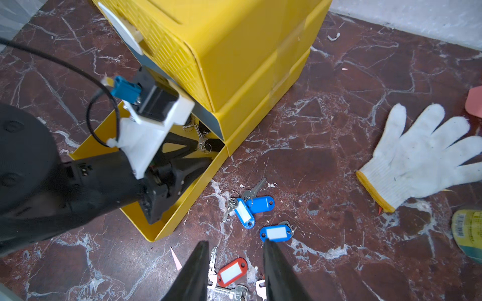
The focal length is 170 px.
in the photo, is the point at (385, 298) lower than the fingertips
yes

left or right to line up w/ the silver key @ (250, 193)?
right

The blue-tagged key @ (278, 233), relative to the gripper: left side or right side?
right

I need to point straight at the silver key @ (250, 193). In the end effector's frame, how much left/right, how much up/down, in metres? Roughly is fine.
0.02 m to the right / 0.10 m down

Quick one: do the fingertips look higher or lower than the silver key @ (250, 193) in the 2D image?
lower

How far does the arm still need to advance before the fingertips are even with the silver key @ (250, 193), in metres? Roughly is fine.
0.16 m

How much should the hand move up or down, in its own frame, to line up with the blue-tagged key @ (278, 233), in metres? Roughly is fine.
0.14 m down

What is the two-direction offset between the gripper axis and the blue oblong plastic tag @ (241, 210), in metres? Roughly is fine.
0.01 m to the right / 0.12 m down

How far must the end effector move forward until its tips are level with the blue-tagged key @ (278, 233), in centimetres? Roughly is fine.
12 cm

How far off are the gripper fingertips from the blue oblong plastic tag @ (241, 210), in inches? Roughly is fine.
7 in

